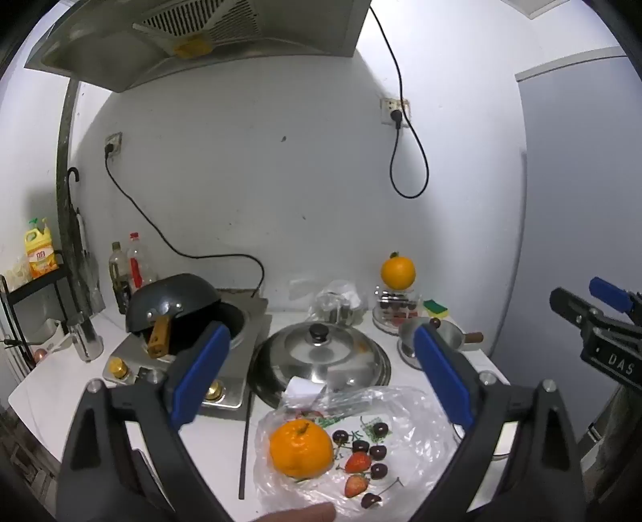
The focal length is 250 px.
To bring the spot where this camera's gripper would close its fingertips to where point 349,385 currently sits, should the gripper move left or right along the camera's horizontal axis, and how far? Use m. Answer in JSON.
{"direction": "right", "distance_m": 0.058}

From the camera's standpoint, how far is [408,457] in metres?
0.280

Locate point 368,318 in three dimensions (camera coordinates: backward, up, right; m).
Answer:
(-0.745, -0.184, 0.153)

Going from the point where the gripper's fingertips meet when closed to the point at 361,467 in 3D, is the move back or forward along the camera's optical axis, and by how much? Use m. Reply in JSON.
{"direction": "forward", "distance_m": 0.128}

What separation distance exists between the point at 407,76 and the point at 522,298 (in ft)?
2.513

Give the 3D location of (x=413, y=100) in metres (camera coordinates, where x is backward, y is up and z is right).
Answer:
(-0.615, 0.501, 0.296)

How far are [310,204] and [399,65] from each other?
0.558m

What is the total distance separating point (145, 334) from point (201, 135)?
0.585m

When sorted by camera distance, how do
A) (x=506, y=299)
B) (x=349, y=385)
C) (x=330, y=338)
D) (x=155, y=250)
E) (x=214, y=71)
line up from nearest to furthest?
(x=349, y=385)
(x=330, y=338)
(x=214, y=71)
(x=155, y=250)
(x=506, y=299)

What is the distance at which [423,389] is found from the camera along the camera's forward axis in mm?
435

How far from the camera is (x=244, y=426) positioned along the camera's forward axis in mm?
350

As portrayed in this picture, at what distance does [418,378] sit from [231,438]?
401 mm

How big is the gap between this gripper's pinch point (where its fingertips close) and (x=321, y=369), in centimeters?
36.1

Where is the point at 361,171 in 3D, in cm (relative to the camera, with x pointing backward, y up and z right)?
(-67.9, 25.7, 12.1)

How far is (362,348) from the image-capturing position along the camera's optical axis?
503 millimetres

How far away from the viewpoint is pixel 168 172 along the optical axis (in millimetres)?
651

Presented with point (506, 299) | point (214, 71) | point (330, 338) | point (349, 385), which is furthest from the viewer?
point (506, 299)

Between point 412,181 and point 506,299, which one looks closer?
point 412,181

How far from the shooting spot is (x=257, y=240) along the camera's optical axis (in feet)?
2.380

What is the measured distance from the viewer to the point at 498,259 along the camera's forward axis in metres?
0.769

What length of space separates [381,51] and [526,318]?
92.8cm

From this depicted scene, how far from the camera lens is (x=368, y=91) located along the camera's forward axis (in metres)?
0.609

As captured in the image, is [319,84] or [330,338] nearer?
[330,338]

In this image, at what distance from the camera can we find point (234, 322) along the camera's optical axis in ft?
1.767

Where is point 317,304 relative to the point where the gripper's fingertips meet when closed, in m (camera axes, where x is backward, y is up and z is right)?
(-0.563, -0.093, -0.008)

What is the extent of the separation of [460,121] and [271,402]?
95.4 centimetres
